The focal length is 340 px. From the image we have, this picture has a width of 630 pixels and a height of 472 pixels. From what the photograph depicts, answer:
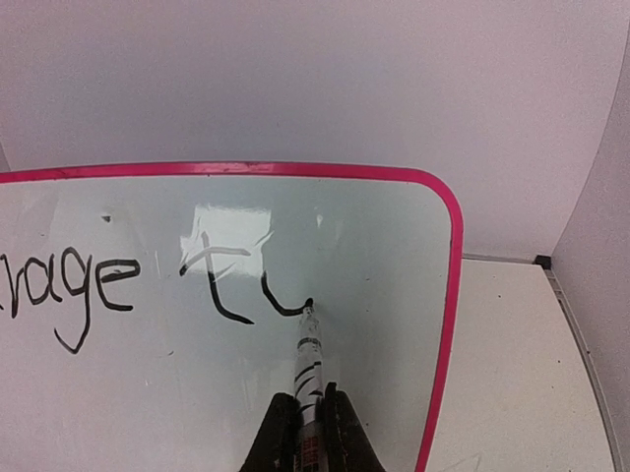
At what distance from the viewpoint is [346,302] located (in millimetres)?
144

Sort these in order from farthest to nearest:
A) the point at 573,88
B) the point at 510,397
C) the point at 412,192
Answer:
1. the point at 573,88
2. the point at 510,397
3. the point at 412,192

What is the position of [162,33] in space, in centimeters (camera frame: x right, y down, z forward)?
(-20.2, -28.3, 38.6)

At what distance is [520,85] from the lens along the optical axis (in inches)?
13.74

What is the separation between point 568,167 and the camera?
0.40 m

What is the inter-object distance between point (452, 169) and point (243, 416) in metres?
0.42

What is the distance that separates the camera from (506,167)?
42.3 cm

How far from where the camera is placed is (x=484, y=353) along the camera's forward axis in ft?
1.14

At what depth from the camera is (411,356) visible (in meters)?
0.15

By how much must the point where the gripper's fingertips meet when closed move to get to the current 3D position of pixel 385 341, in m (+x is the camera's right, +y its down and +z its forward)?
(0.033, -0.004, 0.052)

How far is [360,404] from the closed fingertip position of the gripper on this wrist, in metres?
0.07

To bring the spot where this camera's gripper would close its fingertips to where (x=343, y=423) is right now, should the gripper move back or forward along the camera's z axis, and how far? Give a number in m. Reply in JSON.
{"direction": "back", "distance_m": 0.020}

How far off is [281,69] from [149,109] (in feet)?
0.72

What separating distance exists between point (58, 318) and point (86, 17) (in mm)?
499

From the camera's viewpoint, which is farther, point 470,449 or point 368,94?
point 368,94

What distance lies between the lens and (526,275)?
45.4 centimetres

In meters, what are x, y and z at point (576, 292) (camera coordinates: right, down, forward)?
(0.410, 0.085, 0.400)

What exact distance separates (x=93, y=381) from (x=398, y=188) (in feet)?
0.59

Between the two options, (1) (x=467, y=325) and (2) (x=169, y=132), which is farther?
(2) (x=169, y=132)

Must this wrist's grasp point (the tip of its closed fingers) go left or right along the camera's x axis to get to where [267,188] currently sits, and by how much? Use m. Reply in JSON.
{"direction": "left", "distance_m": 0.019}

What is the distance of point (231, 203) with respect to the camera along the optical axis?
140 millimetres

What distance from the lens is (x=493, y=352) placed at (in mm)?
348

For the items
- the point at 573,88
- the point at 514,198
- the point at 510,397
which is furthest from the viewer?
the point at 514,198

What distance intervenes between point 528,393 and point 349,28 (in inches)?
18.70

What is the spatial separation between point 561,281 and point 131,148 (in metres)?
0.75

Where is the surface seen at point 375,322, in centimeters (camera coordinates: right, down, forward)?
(3.0, 3.8, 14.5)

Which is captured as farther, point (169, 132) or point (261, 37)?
point (169, 132)
